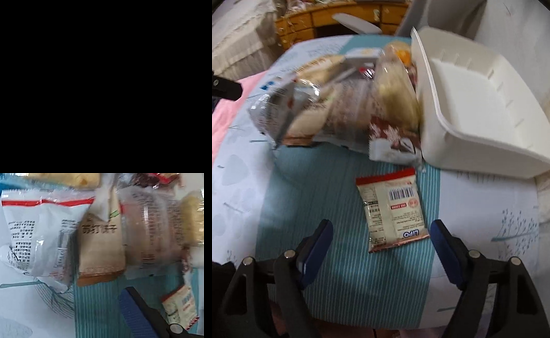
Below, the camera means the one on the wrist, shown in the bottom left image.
How far away from the viewer does point (168,332) sit, in millimetres? Roughly is fine.
=> The camera is 80 millimeters from point (168,332).
Checking: how far is the tan cracker pack at pixel (100,247) from my camera right now, in millimetres? Roughly is fine.
=> The tan cracker pack at pixel (100,247) sits about 231 millimeters away.
What's the range from the camera to point (101,205), in millimetres? Roughly is fine.
=> About 235 millimeters.
Tell me if point (167,240) is nearer to the camera than 600 millimeters.
=> yes
